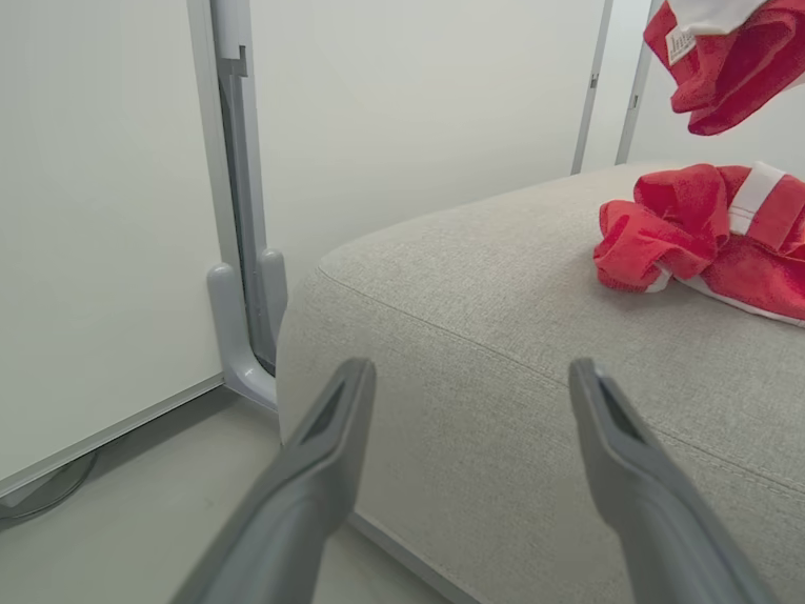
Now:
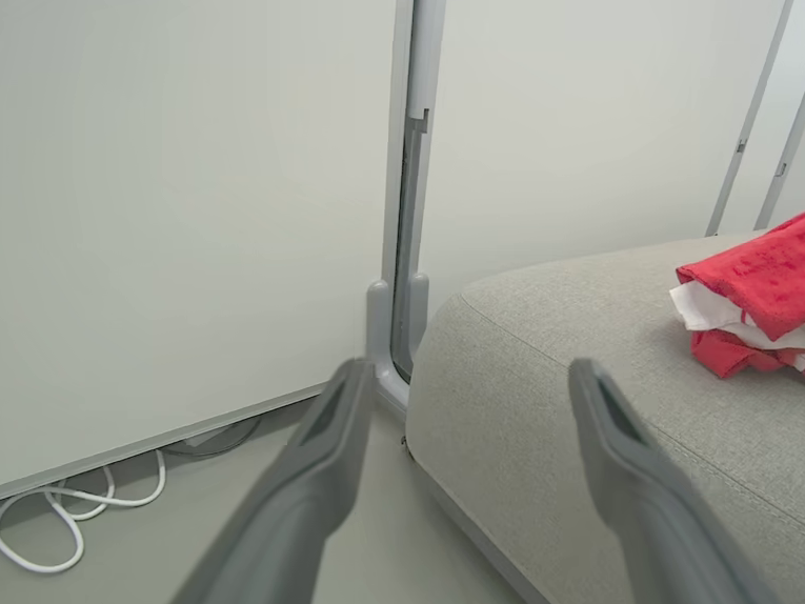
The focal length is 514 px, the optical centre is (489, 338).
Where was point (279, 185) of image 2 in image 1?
[50, 156]
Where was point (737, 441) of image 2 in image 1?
[661, 388]
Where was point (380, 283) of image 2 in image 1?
[222, 267]
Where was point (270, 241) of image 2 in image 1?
[54, 231]
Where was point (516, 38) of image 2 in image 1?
out of view
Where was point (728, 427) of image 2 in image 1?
[649, 374]
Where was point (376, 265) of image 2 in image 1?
[212, 246]
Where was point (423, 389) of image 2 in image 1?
[291, 384]
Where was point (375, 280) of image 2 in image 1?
[214, 264]
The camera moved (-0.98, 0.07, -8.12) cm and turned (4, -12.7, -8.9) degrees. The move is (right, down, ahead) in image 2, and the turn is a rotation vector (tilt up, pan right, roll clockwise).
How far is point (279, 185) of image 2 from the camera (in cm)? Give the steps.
Match in image 1: (50, 156)
Lens distortion: too large to triangulate
Depth ~ 64.9 cm
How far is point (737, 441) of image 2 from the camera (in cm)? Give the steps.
Match in image 1: (661, 388)
Lens distortion: small
Corrected for the turn = (661, 388) rotated by (-4, 12.7, 8.9) degrees = (788, 471)
Shift in x = 788 - 737 = 51 px
Pixels from centre = 788 - 489 = 299 px
Depth = (focal length * move right - pixels from centre * move ahead) / shift = (514 * (-0.98) - 299 * (-8.12)) / 51 = (-503.72 - (-2427.88)) / 51 = 1924.16 / 51 = 37.7 cm
